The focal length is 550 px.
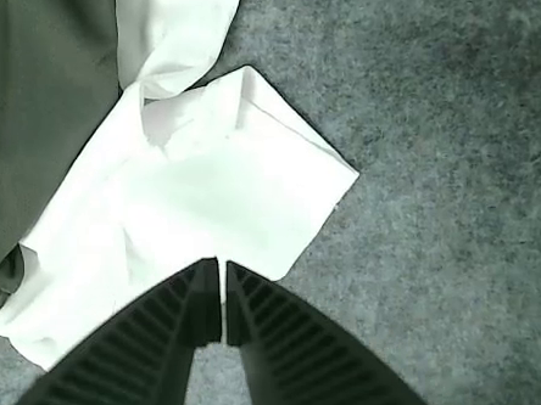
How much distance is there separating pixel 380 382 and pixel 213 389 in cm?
19.3

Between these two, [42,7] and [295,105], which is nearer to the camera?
[42,7]

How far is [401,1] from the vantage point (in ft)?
0.77

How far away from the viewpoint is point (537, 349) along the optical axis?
0.823ft

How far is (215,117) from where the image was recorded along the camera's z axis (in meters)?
0.22

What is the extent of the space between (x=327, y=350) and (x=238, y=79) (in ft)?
0.51

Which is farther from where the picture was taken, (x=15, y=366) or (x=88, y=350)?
(x=15, y=366)

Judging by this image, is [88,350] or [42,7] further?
[42,7]

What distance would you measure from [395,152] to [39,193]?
0.495 ft

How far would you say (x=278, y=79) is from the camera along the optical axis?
0.793ft

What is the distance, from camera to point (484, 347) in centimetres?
25.3

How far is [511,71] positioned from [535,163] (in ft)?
0.13

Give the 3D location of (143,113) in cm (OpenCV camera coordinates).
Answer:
(-4.8, -3.3, 20.2)

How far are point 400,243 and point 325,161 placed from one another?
1.98 inches

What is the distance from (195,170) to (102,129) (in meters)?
0.04

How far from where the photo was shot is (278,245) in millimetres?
242

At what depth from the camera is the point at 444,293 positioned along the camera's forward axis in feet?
0.82

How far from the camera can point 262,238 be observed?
0.24 metres

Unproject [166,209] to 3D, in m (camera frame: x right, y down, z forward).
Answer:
(-0.043, 0.003, 0.226)

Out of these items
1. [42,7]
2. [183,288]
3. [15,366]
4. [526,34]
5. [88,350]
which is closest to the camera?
[88,350]

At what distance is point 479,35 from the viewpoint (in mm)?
233

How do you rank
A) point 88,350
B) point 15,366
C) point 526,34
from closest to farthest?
point 88,350
point 526,34
point 15,366

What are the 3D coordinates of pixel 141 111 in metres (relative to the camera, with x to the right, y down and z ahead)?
(-0.048, -0.034, 0.201)
